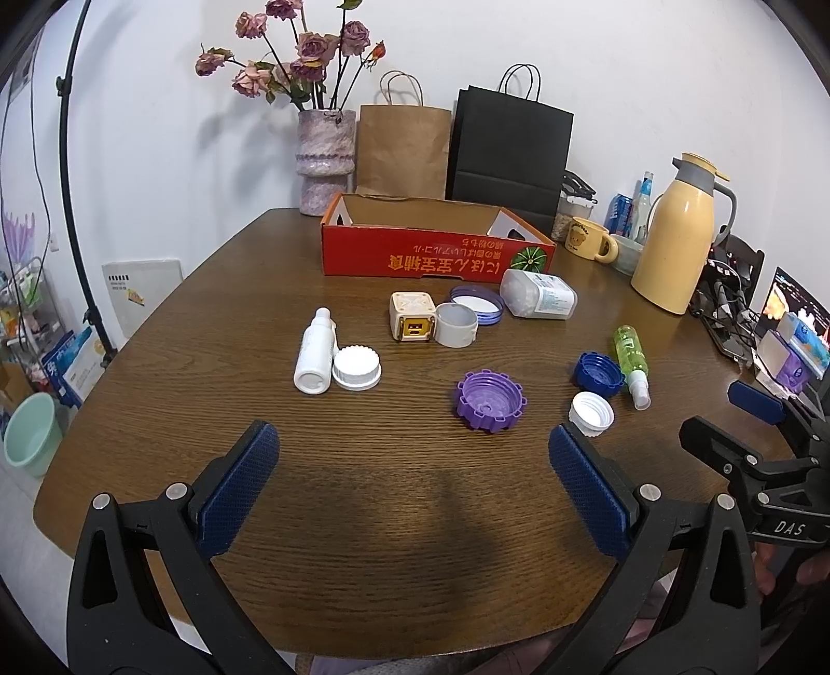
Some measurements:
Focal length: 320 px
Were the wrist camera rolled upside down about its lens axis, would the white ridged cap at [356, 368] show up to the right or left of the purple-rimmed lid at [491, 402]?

right

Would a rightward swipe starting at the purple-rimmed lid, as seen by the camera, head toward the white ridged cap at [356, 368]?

no

